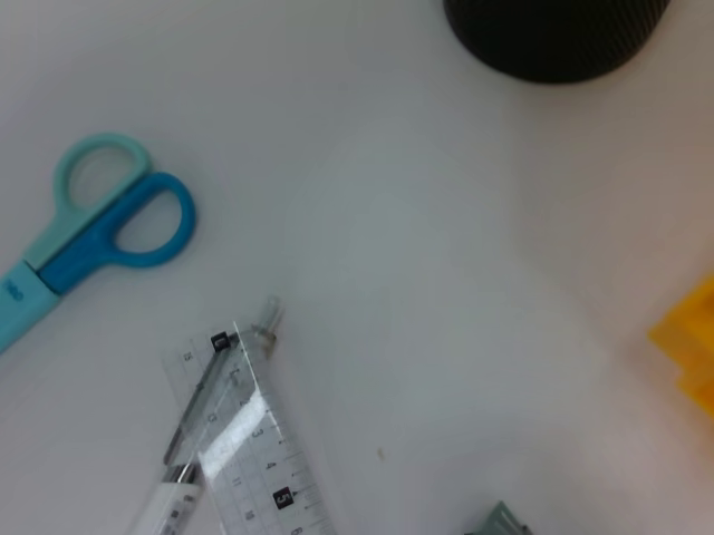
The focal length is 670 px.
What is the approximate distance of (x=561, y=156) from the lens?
0.750 feet

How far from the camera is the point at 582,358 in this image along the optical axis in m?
0.208

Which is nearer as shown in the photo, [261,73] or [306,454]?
[306,454]

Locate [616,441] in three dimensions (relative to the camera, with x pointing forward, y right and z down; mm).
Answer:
(200, 74, 51)

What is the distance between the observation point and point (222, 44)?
0.251 meters

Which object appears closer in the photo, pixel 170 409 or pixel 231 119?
pixel 170 409

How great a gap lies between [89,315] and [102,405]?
1.17 inches

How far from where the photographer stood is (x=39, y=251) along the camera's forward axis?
0.225 metres

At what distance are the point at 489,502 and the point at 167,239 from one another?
0.435 feet

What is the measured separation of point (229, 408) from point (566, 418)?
0.101 metres

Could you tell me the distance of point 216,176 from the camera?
235 mm

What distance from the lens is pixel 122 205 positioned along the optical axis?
227 millimetres

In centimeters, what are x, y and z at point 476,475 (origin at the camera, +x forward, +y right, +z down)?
(20.0, 3.3, 6.1)

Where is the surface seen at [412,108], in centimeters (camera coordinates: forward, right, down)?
(23.8, 1.7, -5.7)

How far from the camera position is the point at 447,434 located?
8.02 inches

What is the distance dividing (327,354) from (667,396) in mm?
103

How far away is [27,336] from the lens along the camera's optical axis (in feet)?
0.727

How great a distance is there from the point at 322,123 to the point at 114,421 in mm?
121

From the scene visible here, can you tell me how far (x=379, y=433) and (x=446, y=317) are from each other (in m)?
0.042

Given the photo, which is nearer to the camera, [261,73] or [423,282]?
[423,282]

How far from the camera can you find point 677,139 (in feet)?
0.746
